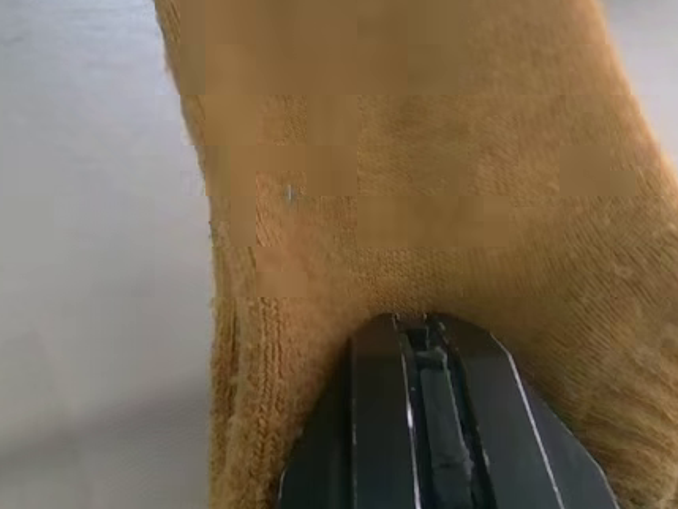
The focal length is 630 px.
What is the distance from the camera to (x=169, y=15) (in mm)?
82

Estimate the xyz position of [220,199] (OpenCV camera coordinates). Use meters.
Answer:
(-0.015, -0.007, 0.080)

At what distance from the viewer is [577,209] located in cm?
9.2

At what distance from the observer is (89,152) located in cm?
12.4

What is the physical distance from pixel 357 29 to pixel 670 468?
76mm

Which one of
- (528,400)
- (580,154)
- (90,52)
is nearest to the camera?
(528,400)

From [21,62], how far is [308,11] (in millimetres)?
81

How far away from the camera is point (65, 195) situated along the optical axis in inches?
4.60

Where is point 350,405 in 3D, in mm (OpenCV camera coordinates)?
(1, 18, 72)

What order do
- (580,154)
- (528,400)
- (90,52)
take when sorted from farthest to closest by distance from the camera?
(90,52), (580,154), (528,400)

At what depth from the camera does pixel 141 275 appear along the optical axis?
0.350 feet

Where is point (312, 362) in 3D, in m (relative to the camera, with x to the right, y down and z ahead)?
(-0.003, 0.014, 0.081)

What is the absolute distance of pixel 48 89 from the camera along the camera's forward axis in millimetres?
134

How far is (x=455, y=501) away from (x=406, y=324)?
0.037 m

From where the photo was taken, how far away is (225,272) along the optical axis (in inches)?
3.20

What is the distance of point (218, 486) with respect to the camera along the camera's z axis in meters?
0.081

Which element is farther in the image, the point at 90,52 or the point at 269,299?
the point at 90,52

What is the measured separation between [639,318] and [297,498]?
5.7cm

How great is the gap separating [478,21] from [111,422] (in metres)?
0.080

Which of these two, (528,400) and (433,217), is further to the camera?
(433,217)

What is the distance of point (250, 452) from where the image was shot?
2.82 inches

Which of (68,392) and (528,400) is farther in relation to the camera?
(68,392)
